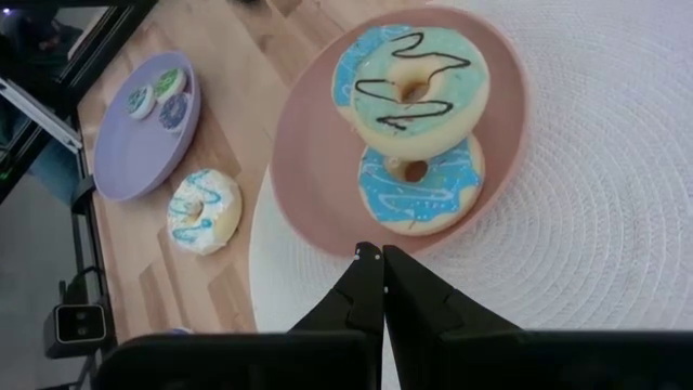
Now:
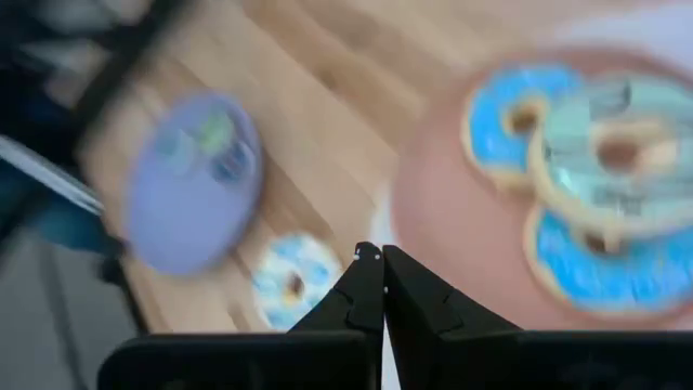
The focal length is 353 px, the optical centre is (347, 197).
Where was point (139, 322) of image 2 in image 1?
[95, 246]
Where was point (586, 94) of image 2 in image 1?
[391, 41]
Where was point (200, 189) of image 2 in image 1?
[155, 134]
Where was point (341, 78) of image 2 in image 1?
[272, 41]
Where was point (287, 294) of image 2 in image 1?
[191, 216]
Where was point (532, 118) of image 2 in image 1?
hidden
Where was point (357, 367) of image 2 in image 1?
on the gripper
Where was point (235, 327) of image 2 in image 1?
[160, 248]
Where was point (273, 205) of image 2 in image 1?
[204, 149]
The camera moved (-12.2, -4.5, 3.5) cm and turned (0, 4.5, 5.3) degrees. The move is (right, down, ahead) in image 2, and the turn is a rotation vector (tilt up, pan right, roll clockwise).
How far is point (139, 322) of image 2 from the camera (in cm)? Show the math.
Same point in image 1: (95, 246)
Lens distortion: small
Without the rotation = (95, 246) rotated by (0, -4.5, -5.3) degrees = (57, 275)
Disparity in x = 57 - 139 = -82 px
Pixels from centre = 57 - 347 = -290 px
Depth = (focal length · move right - pixels from centre · move ahead) / disparity = (353 · (-12.2) - (-290) · 3.5) / (-82) = (-4306.6 - (-1015)) / (-82) = -3291.6 / (-82) = 40.1 cm
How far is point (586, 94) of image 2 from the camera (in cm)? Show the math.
Same point in image 1: (391, 41)
Lens distortion: small
Without the rotation = (391, 41) rotated by (0, -4.5, -5.3) degrees = (349, 40)
Disparity in x = 349 - 586 = -237 px
Pixels from centre = 349 - 347 = 2 px
Depth = (focal length · move right - pixels from centre · move ahead) / disparity = (353 · (-12.2) - 2 · 3.5) / (-237) = (-4306.6 - 7) / (-237) = -4313.6 / (-237) = 18.2 cm
